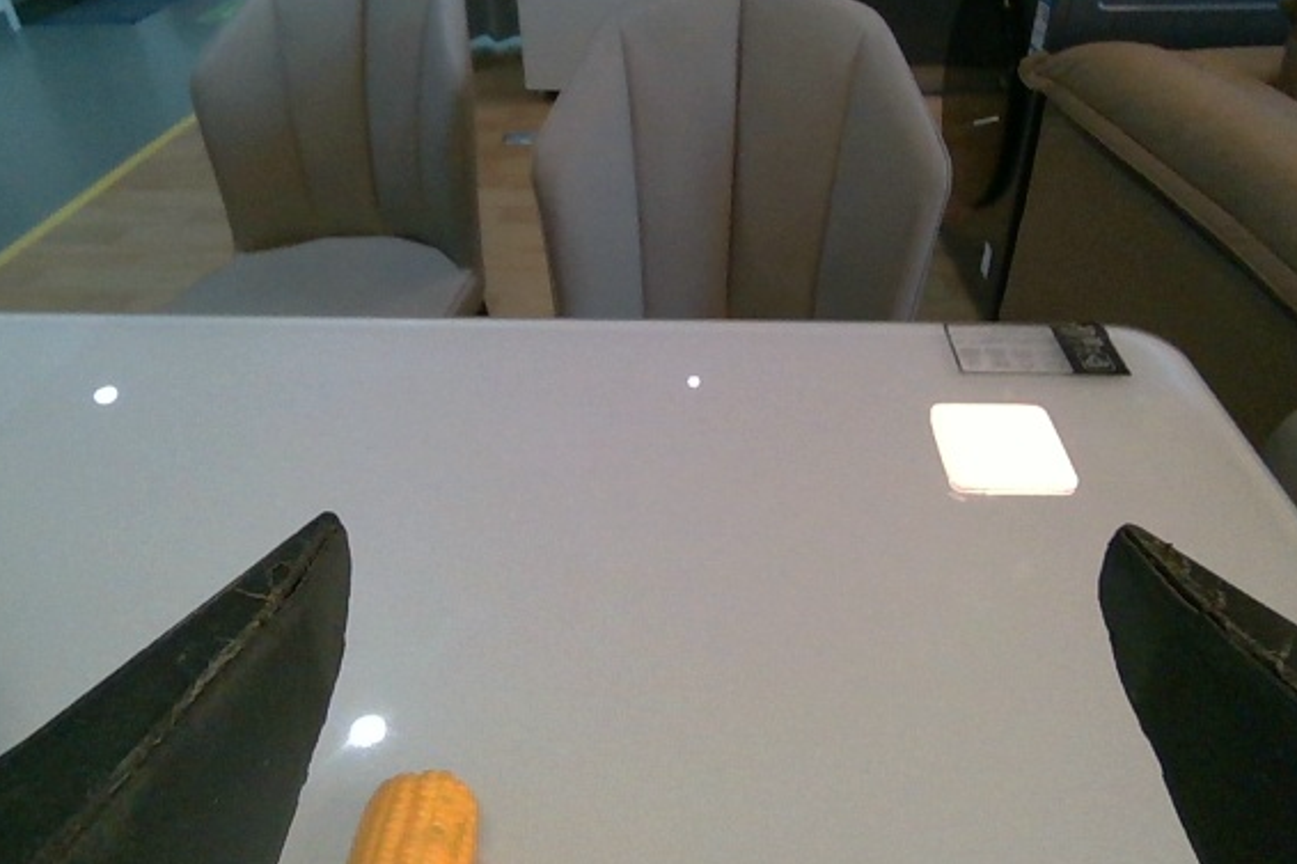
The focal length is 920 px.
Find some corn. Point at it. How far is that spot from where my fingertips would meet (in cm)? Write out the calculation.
Where the fingertips would meet: at (720, 552), depth: about 10.0 cm
Corn: at (413, 830), depth: about 37.0 cm
Ahead = object depth - fingertip depth = 37.0 - 10.0 = 27.0 cm
Right of the fingertips: about -10.4 cm
Down from the fingertips: about 17.5 cm
Straight-line distance = sqrt(ahead^2 + right^2 + down^2) = sqrt(27.0^2 + (-10.4)^2 + 17.5^2) = 33.8 cm
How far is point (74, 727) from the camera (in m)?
0.068
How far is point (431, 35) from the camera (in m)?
1.147
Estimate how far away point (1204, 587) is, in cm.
8.6
